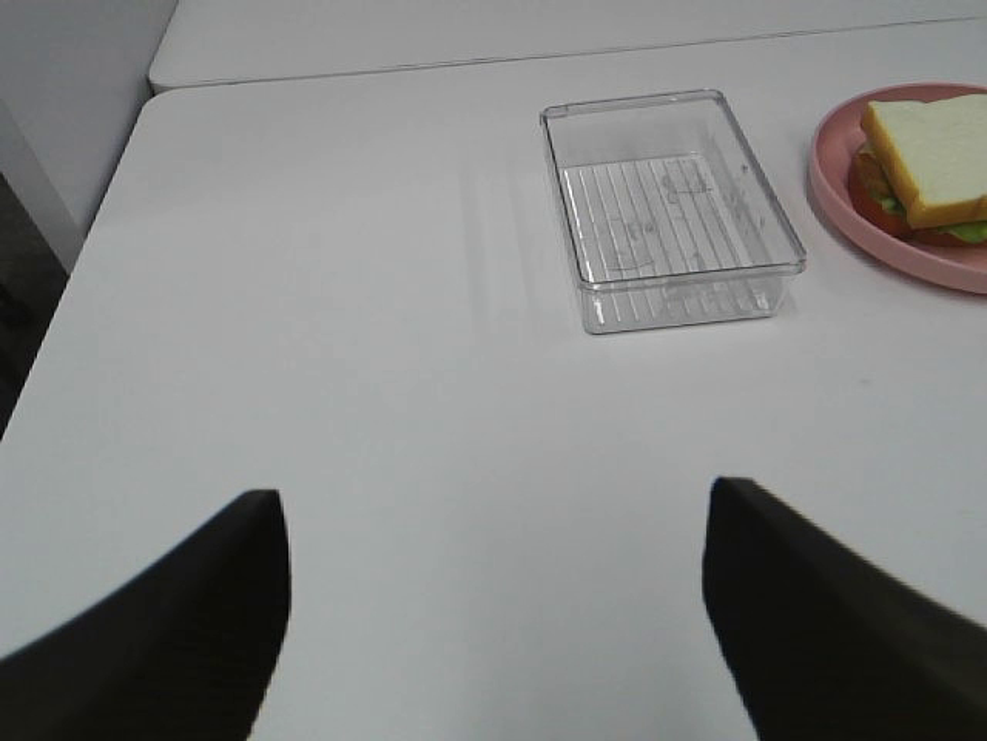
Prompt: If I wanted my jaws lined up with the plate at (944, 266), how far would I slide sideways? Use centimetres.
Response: 27.9 cm to the right.

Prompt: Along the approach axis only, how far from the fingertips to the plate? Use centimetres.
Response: 34.4 cm.

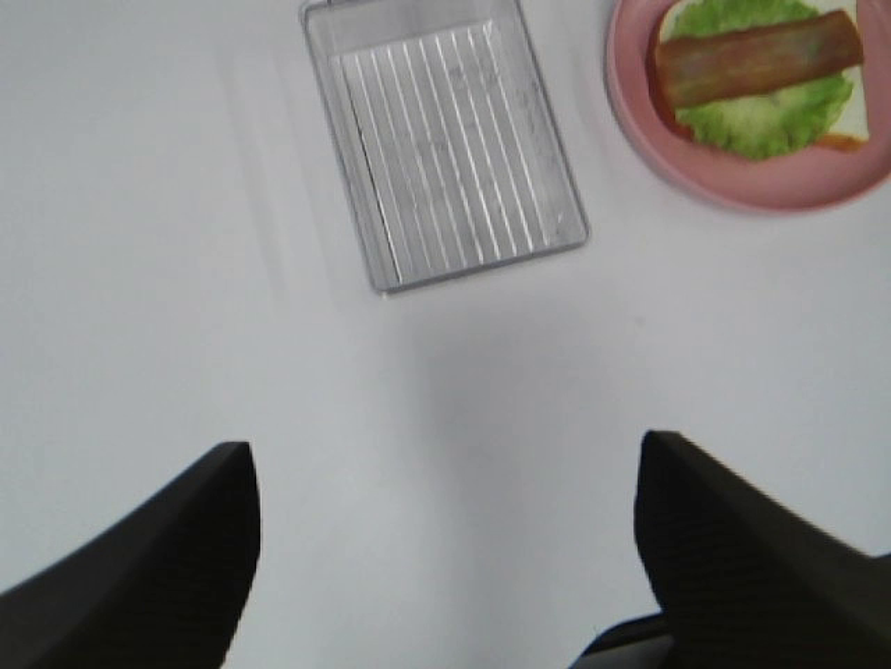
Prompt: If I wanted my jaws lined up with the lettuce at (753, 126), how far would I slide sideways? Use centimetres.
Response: 19.9 cm to the right.

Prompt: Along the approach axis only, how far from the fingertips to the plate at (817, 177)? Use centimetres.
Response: 34.1 cm.

